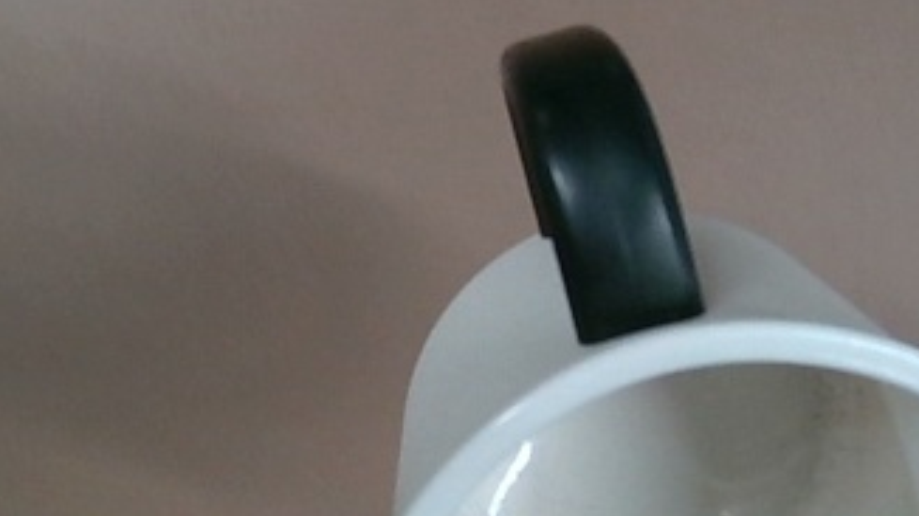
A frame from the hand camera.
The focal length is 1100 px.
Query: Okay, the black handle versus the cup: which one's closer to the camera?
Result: The black handle.
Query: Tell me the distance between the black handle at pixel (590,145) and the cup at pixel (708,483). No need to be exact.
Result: 4 inches.
